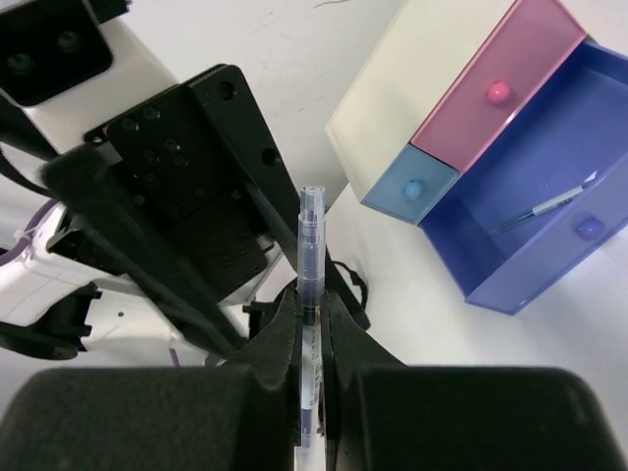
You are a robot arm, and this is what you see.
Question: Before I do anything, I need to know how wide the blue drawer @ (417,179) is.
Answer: 73 mm

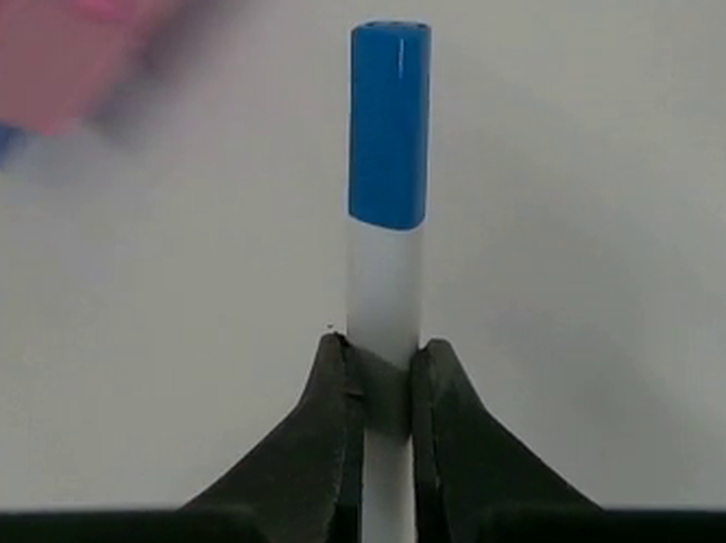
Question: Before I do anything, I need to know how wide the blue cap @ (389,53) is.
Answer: 11 mm

